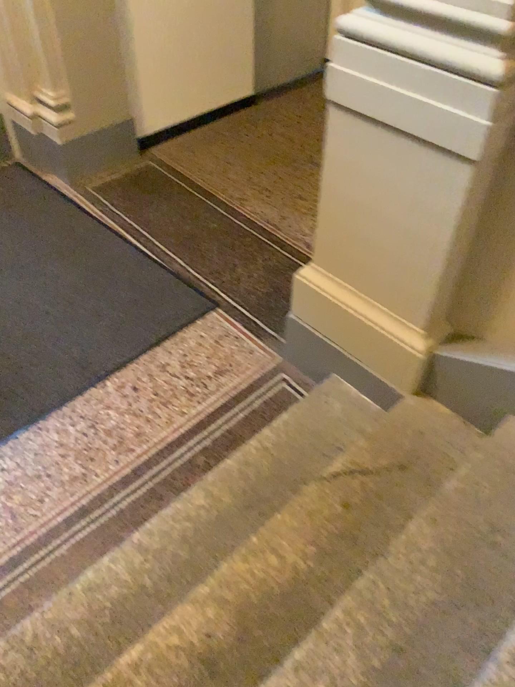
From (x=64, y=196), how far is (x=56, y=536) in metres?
2.27

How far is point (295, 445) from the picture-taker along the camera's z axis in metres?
2.11

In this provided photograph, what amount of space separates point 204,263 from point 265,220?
54 centimetres

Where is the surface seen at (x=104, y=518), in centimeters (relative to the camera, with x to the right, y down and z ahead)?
(-54, 65, 204)

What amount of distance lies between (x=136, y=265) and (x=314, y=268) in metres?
1.24

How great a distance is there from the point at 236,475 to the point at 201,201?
6.66ft

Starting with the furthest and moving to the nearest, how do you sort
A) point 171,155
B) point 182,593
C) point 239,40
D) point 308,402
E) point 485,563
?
point 239,40 → point 171,155 → point 308,402 → point 182,593 → point 485,563

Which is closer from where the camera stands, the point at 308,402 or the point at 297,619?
the point at 297,619

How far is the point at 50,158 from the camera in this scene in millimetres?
3590

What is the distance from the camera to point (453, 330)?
1967mm

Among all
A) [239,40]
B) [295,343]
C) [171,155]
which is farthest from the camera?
[239,40]

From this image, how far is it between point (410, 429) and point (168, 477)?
35.8 inches

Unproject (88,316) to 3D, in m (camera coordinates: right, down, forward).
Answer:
(-0.82, -0.10, 2.77)

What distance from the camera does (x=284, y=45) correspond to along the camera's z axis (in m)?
4.57

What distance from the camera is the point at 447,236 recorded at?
1.67 meters

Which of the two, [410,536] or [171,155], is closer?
[410,536]

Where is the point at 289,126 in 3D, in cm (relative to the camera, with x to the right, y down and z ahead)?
(25, -157, 427)

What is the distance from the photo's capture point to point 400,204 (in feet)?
5.70

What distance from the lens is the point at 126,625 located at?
1639 mm

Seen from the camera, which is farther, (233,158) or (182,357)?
(233,158)

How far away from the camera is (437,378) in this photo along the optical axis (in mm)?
2012

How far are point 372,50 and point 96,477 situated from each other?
5.61 feet

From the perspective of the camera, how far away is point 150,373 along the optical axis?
2531mm
